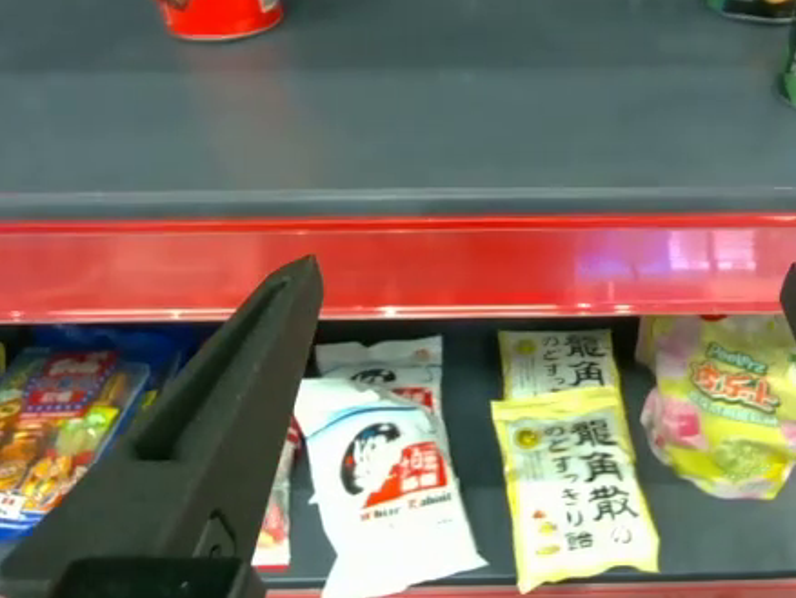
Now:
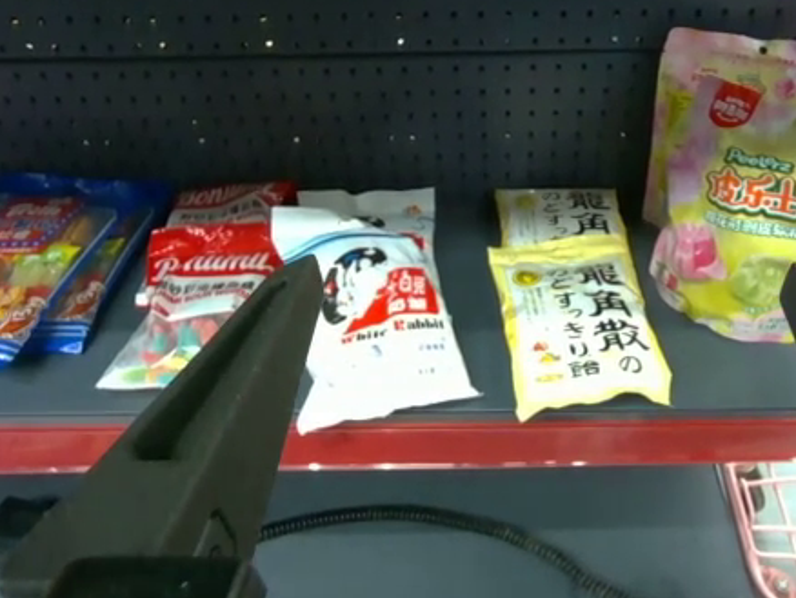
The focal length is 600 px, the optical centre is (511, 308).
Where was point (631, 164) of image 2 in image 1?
hidden
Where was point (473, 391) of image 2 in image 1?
[479, 561]
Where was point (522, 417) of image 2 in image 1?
[523, 590]
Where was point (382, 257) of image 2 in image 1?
[396, 433]
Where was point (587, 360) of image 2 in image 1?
[582, 531]
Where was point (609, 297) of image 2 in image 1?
[603, 459]
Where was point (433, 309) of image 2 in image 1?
[442, 482]
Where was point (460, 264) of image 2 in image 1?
[466, 412]
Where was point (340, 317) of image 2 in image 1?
[358, 488]
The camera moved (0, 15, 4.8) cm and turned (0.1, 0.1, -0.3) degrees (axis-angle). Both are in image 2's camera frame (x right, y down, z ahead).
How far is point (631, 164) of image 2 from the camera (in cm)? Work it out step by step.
In image 1: hidden, so can't triangulate
Depth by eye ≈ 60.5 cm
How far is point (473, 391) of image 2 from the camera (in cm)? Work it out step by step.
In image 1: (479, 561)
Lens distortion: small
With the camera's turn undone = (479, 561) rotated by (-0.1, -0.1, 0.3) degrees = (477, 562)
Shift in y = 562 − 391 = 171 px
Pixels from centre = 562 − 308 = 254 px
Depth = (focal length × move down − pixels from centre × move ahead) ÷ shift = (600 × 15 − 254 × 4.8) ÷ 171 = (9000 − 1219.2) ÷ 171 = 7780.8 ÷ 171 = 45.5 cm
